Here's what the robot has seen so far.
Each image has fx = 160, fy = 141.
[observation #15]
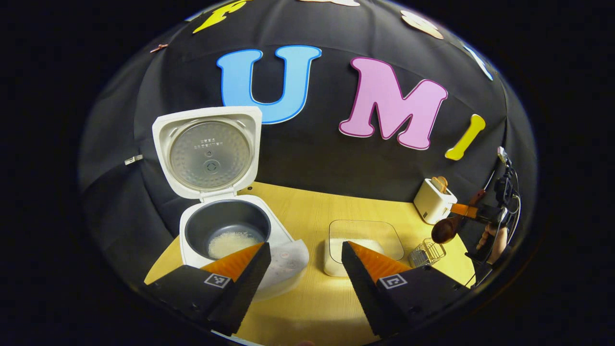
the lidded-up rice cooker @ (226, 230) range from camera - 15.1 inches
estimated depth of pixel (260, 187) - 28.7 inches
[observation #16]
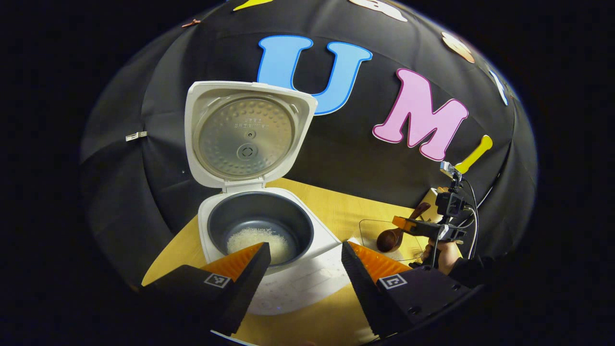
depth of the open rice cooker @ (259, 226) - 14.8 inches
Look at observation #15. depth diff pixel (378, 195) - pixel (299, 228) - 6.2 inches
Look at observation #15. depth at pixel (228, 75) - 13.7 inches
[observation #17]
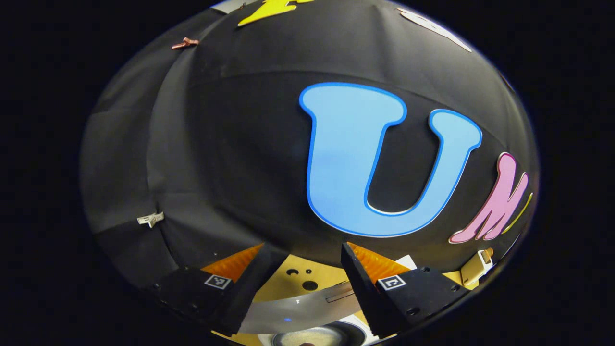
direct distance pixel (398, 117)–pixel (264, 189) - 12.4 inches
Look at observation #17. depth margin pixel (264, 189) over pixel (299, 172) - 2.0 inches
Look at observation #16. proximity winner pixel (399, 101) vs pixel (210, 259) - pixel (210, 259)
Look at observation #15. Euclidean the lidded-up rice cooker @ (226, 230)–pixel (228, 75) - 22.0 inches
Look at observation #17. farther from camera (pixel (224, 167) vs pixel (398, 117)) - pixel (224, 167)
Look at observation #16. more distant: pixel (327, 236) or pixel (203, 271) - pixel (327, 236)
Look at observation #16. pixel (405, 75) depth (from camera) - 11.4 inches
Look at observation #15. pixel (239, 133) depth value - 12.3 inches
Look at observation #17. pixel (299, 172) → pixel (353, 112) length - 6.2 inches
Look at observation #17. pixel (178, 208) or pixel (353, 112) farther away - pixel (178, 208)
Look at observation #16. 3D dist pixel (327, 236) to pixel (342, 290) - 7.9 inches
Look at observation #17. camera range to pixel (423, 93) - 6.2 inches
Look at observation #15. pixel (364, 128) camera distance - 17.7 inches
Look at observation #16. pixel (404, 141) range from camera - 17.9 inches
